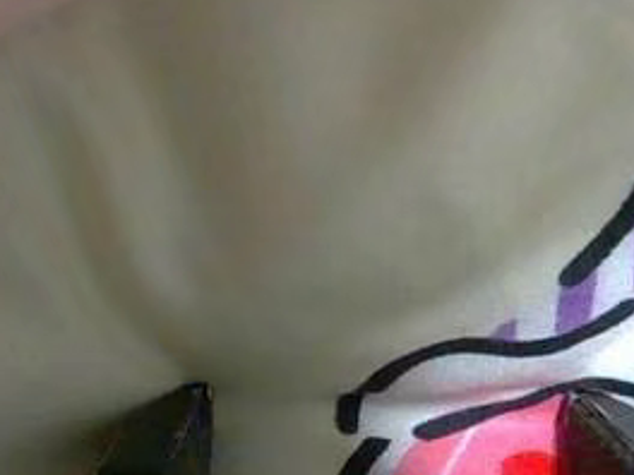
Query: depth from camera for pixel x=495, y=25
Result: 9.6 centimetres
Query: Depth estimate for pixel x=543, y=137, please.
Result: 9.8 centimetres
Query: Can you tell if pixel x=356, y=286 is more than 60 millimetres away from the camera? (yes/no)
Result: Yes
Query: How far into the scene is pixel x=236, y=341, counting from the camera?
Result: 10.1 centimetres
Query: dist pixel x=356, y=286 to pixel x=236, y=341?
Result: 1.4 centimetres
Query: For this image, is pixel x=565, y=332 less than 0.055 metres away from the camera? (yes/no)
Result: No
